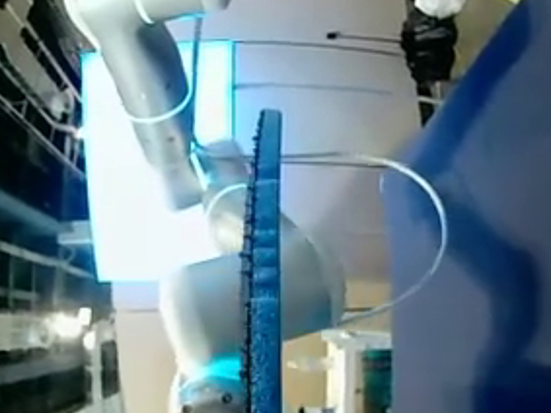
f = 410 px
* **the insole at pixel (269, 410) depth from viewpoint:** 0.07 metres
* **pixel (524, 263) camera distance:** 0.46 metres
* **lens-to-pixel (158, 330) distance:** 2.17 metres
* **nearer to lens (pixel (444, 51) / pixel (505, 232)):** Pixel (505, 232)
* **pixel (24, 63) distance to camera:** 4.64 metres
* **pixel (294, 20) camera range:** 2.43 metres
* **range to pixel (380, 209):** 2.29 metres
